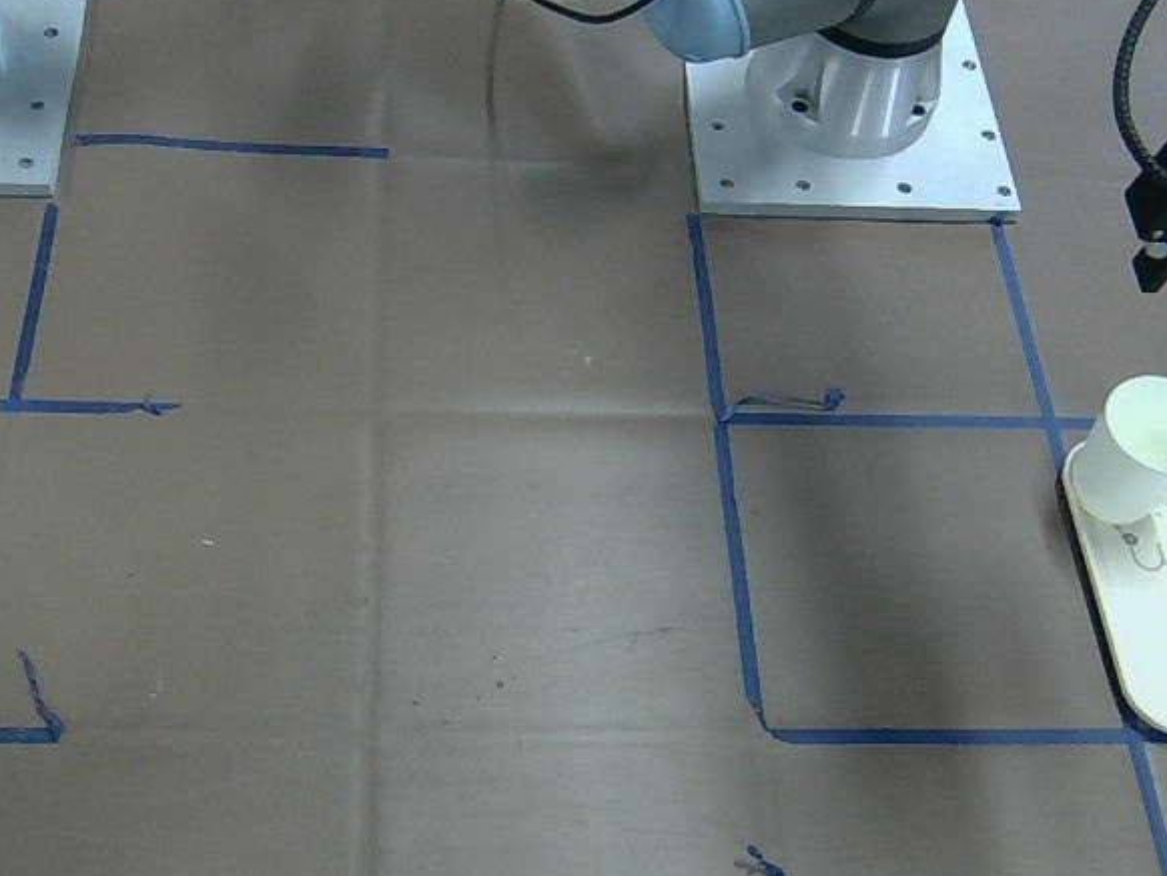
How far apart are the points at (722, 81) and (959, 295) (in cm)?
26.1
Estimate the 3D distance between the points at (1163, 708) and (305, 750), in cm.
53.8
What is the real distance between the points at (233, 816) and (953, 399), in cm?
57.8
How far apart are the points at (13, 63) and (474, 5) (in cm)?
37.2
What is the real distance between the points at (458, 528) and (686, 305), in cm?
25.4
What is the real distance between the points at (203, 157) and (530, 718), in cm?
51.9
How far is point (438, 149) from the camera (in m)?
1.10
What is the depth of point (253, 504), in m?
0.94
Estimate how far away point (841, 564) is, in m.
0.93
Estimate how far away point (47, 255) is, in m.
1.03
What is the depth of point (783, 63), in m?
1.08
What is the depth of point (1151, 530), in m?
0.95
